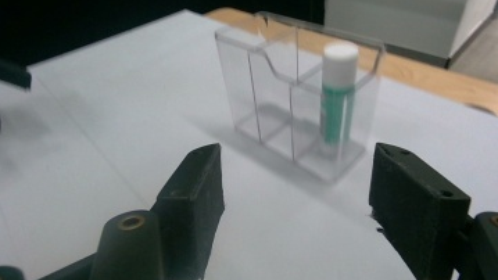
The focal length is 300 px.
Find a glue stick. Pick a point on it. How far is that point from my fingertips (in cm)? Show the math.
Where the fingertips would meet: at (293, 167), depth ≈ 11.2 cm
Glue stick: at (340, 50), depth ≈ 24.0 cm
Ahead = object depth - fingertip depth = 24.0 - 11.2 = 12.8 cm
Right of the fingertips ≈ 4.7 cm
Down from the fingertips ≈ -8.5 cm
Distance = √(ahead² + right² + down²) = √(12.8² + 4.7² + (-8.5)²) = 16.1 cm
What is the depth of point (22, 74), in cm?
32.0
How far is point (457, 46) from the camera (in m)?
1.429
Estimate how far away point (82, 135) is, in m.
0.334
